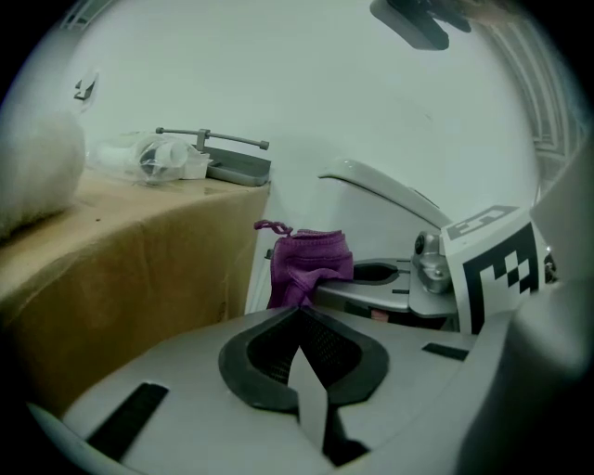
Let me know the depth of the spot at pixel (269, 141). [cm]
30.8 cm
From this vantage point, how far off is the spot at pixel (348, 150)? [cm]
31.8 cm
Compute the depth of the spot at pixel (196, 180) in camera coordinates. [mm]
193 mm
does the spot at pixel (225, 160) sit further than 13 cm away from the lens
yes
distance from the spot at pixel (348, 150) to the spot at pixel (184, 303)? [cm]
42.3 cm
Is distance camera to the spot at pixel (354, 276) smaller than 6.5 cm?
no
